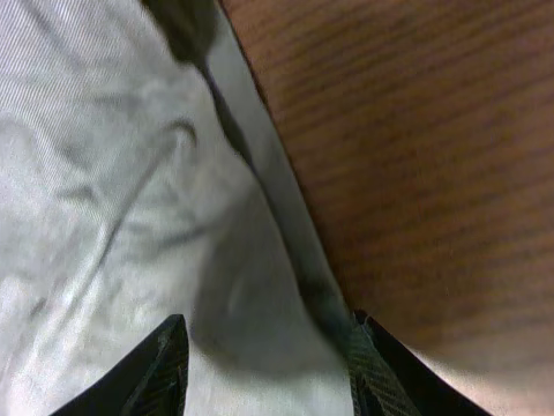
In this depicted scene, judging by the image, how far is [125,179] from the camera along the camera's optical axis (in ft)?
0.387

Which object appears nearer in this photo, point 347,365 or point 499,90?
point 499,90

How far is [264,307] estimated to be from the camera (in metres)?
0.112

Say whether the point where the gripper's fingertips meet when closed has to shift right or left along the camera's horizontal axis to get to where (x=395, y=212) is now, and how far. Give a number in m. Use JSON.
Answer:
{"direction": "right", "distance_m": 0.034}

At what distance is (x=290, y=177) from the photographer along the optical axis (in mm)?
103

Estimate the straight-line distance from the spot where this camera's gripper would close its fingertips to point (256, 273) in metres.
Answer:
0.022

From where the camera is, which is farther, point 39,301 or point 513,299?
point 39,301

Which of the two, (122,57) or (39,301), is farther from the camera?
(39,301)

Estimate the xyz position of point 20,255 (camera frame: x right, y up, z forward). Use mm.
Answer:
(-96, -18, 136)

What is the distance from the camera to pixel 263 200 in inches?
4.19

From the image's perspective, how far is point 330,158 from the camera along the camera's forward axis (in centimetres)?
9.9

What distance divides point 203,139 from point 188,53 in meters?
0.024

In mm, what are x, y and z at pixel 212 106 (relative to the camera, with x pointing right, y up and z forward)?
(-18, 29, 106)

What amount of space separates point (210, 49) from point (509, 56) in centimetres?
7.4

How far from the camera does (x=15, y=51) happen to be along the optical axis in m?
0.117

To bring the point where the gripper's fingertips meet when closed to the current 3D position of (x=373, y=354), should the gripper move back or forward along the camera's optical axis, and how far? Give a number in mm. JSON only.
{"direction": "back", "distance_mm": 20}

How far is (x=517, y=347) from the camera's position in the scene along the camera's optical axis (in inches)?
3.72

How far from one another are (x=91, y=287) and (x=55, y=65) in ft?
0.245

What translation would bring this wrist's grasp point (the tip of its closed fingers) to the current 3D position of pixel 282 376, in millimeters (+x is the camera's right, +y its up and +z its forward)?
(5, -17, 19)

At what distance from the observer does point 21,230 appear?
0.134 m

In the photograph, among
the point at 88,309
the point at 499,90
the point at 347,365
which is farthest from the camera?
the point at 88,309

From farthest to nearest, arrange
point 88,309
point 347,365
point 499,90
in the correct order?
1. point 88,309
2. point 347,365
3. point 499,90

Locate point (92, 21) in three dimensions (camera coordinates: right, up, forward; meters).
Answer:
(-0.056, 0.057, 0.111)

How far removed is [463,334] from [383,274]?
2.5 centimetres

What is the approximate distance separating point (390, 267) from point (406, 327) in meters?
0.017

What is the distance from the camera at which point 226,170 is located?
10.8 centimetres
